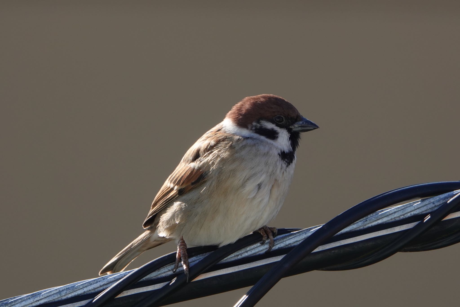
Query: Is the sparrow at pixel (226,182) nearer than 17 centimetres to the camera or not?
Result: No
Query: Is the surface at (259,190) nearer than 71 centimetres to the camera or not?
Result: Yes
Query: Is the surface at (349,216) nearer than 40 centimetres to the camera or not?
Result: Yes
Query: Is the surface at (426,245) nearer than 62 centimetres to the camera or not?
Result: Yes
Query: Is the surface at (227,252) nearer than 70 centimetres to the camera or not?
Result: Yes
